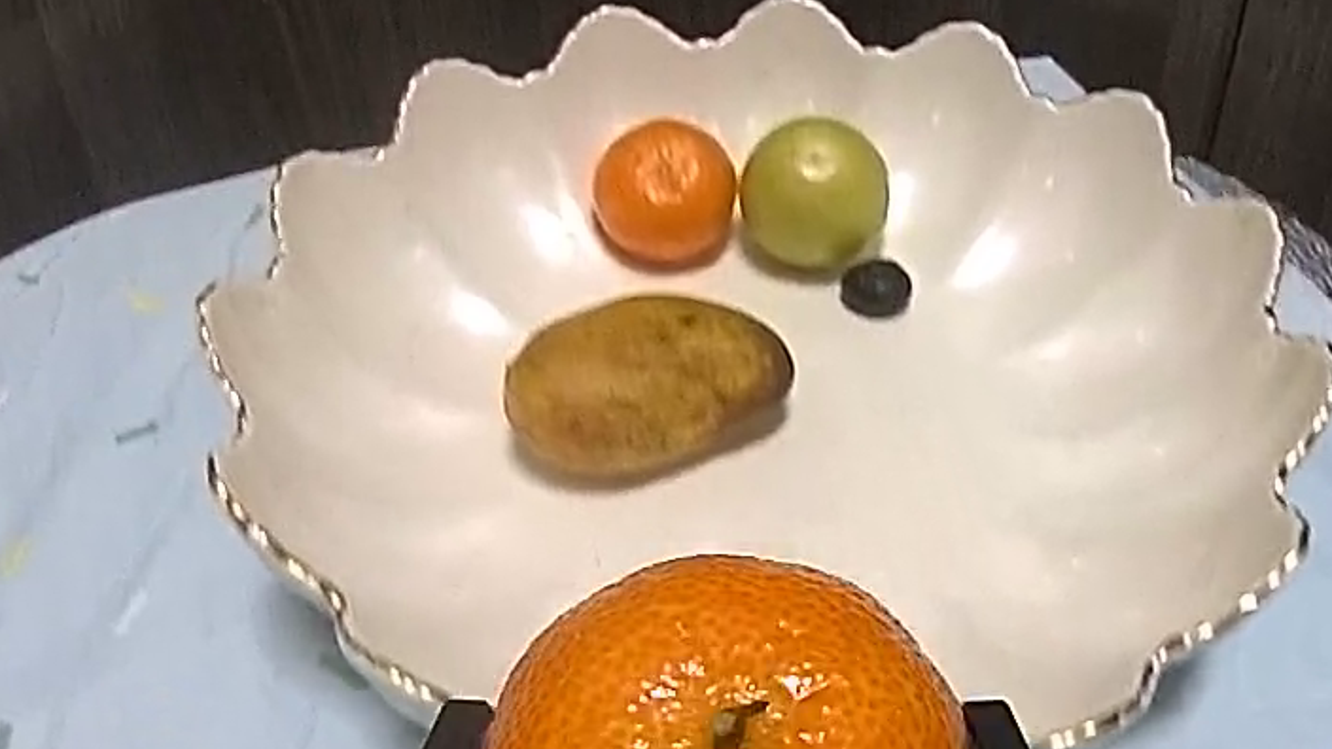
Does the green round fruit at <814, 191> measure narrower than 20 millimetres? Reply YES or NO.

NO

From the camera's view, to reach the small mandarin at <666, 184>, which way must the white scalloped bowl at <1045, 466> travel horizontally?

Left

To reach the white scalloped bowl at <1045, 466>, which vertical direction in the picture must the small mandarin at <666, 184> travel?

Down

Can you tell me if the green round fruit at <814, 191> is right or left of the white scalloped bowl at <1045, 466> in this shot?

Left

As seen in the frame, should the blueberry at <878, 286> be carried up or down to reach the white scalloped bowl at <1045, 466>?

Down

